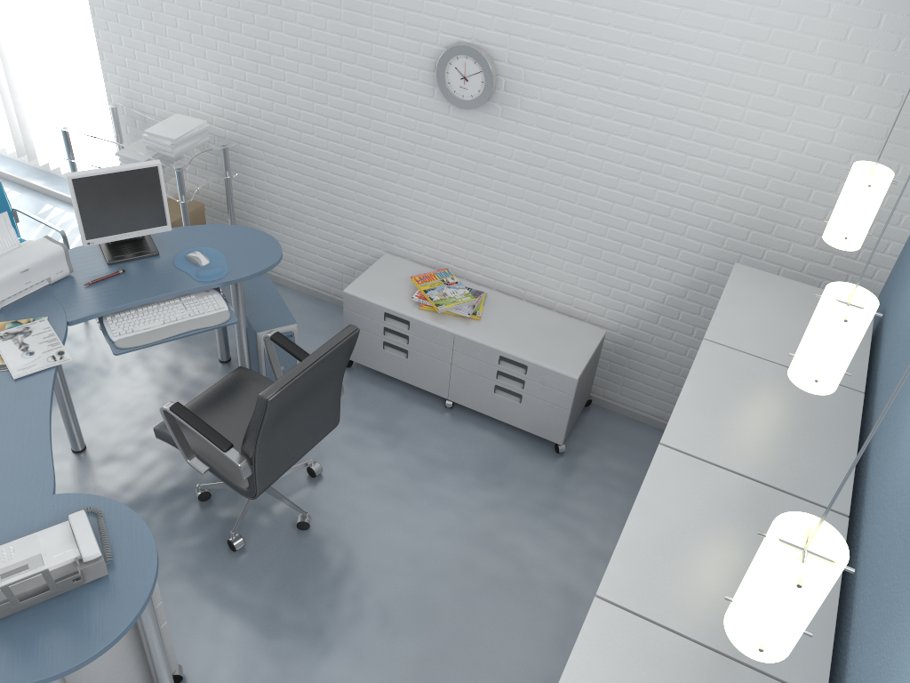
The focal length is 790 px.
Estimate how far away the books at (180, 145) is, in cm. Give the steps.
Endpoints: (142, 139), (208, 138)
True span ≈ 34.4 cm
Span in the image = √((208 − 142)² + (139 − 138)²) = 66 px
Distance from the camera = focal length × true span / span in the image = 790 × 34.4 / 66 = 411.8 cm
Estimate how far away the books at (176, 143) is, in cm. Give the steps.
Endpoints: (143, 140), (208, 138)
True span ≈ 33.6 cm
Span in the image = √((208 − 143)² + (140 − 138)²) = 65 px
Distance from the camera = focal length × true span / span in the image = 790 × 33.6 / 65 = 408.4 cm
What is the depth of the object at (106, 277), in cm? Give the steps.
Endpoints: (83, 285), (124, 270)
True span ≈ 18.1 cm
Span in the image = √((124 − 83)² + (285 − 270)²) = 44 px
Distance from the camera = focal length × true span / span in the image = 790 × 18.1 / 44 = 325.0 cm
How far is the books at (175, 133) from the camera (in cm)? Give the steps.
Endpoints: (143, 138), (208, 124)
True span ≈ 34.6 cm
Span in the image = √((208 − 143)² + (138 − 124)²) = 66 px
Distance from the camera = focal length × true span / span in the image = 790 × 34.6 / 66 = 414.2 cm
